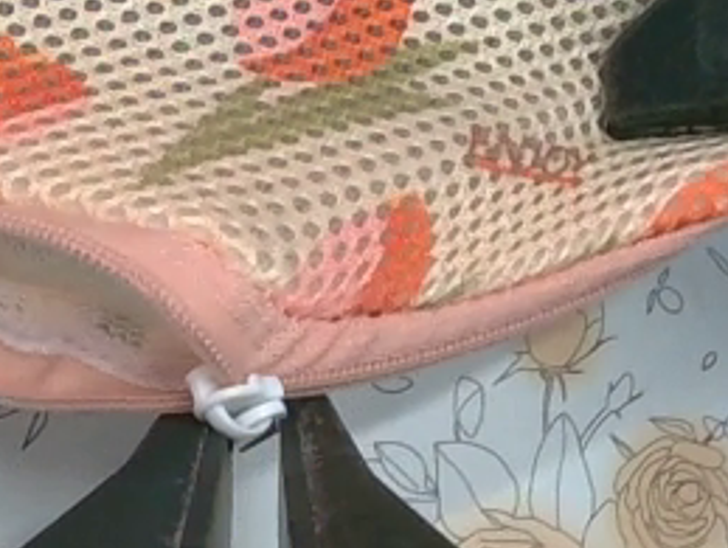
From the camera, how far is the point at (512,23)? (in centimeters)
Around 15.4cm.

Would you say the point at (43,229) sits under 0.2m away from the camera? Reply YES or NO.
YES

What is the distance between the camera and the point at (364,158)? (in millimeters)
Close to 144mm.

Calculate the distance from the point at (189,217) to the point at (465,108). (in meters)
approx 0.041m

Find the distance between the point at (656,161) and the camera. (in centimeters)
15.5cm from the camera.

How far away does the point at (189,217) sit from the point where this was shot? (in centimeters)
I'd say 13.5cm.

